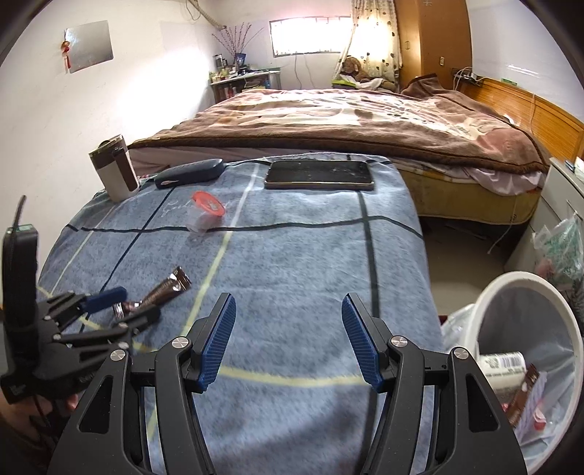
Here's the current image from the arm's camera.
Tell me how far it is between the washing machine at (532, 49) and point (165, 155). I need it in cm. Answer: No washing machine in this image.
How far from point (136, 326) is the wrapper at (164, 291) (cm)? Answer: 5.7 centimeters.
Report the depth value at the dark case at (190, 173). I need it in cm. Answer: 35.6 centimeters.
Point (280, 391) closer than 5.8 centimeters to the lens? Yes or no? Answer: No.
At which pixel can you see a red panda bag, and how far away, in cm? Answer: Can't see any red panda bag.
